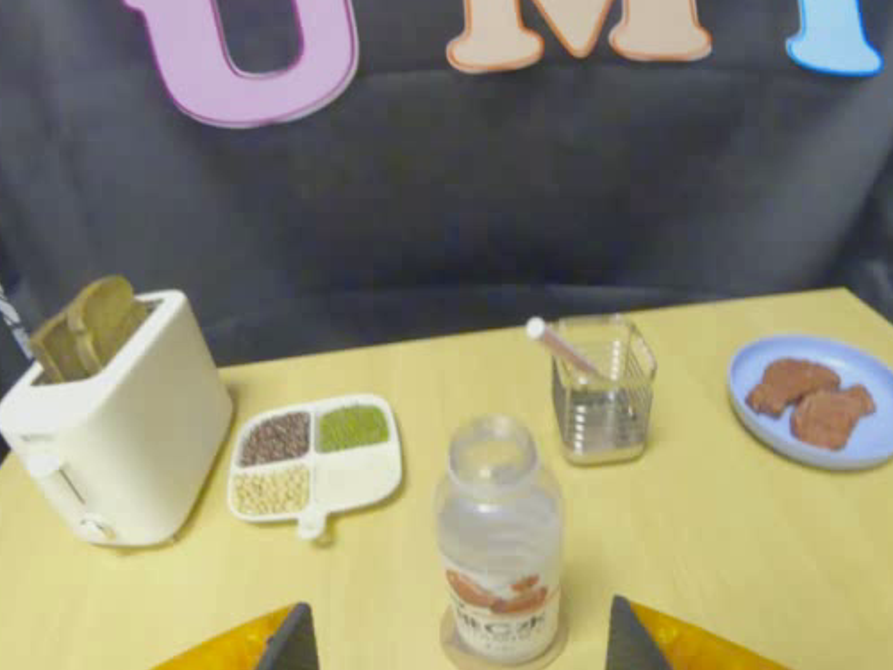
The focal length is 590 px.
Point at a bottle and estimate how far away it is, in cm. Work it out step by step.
Position in the image: (499, 545)
Opposite edges: (436, 543), (563, 543)
Apparent span = 563 − 436 = 127 px
True span ≈ 5.9 cm
Depth = focal length × true span / apparent span = 590 × 5.9 / 127 = 27.4 cm
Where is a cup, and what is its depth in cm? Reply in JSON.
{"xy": [604, 392], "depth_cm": 44.7}
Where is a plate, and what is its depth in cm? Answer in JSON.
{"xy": [877, 440], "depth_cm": 44.8}
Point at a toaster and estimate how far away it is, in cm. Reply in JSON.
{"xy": [120, 431], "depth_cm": 37.3}
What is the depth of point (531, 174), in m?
0.68
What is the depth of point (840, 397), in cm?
49.1
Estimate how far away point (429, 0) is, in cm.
52.5
